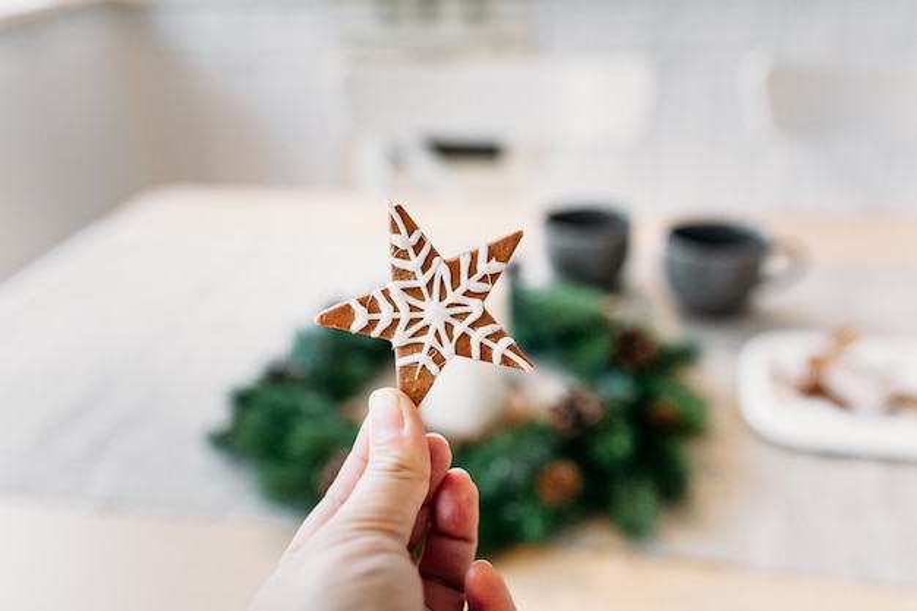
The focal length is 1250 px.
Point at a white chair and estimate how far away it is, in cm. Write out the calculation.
Pixel: (492, 117)
Edges: (355, 129), (651, 106)
Apparent size = √((651 − 355)² + (129 − 106)²) = 297 px
Actual size ≈ 39.9 cm
Depth = focal length × actual size ÷ apparent size = 1250 × 39.9 ÷ 297 = 167.9 cm
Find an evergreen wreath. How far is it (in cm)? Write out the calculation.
Pixel: (514, 459)
Edges: (216, 432), (703, 424)
Apparent size = √((703 − 216)² + (432 − 424)²) = 487 px
Actual size ≈ 37.6 cm
Depth = focal length × actual size ÷ apparent size = 1250 × 37.6 ÷ 487 = 96.5 cm
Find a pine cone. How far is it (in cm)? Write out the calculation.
Pixel: (576, 412)
Edges: (551, 425), (601, 399)
Apparent size = √((601 − 551)² + (425 − 399)²) = 56 px
Actual size ≈ 4.2 cm
Depth = focal length × actual size ÷ apparent size = 1250 × 4.2 ÷ 56 = 93.8 cm
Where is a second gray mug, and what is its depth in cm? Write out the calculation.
Pixel: (721, 265)
Edges: (665, 268), (800, 260)
Apparent size = √((800 − 665)² + (268 − 260)²) = 135 px
Actual size ≈ 12.6 cm
Depth = focal length × actual size ÷ apparent size = 1250 × 12.6 ÷ 135 = 116.7 cm
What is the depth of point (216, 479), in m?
0.961
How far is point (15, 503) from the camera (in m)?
0.942
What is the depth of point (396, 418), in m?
0.708
